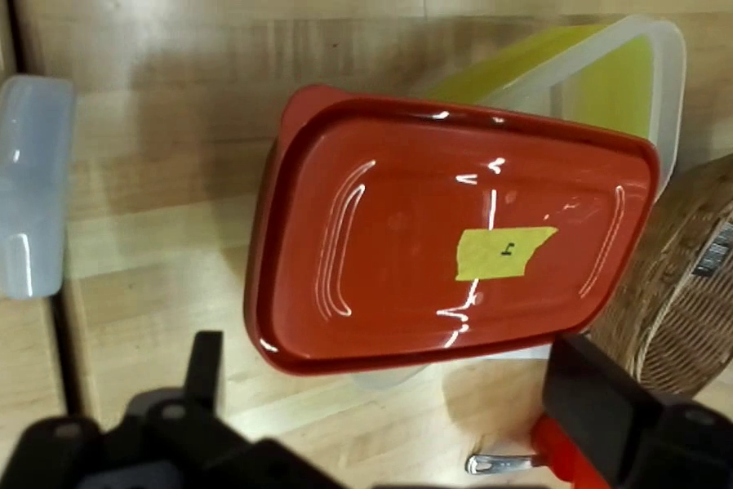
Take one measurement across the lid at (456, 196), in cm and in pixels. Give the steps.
Physical size ~ 11.8 cm
Edges: (435, 362), (469, 106)
Size in pixels = sqrt((469 - 435)**2 + (362 - 106)**2) = 258 px
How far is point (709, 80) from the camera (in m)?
0.456
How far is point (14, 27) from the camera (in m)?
0.226
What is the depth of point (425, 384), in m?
0.431
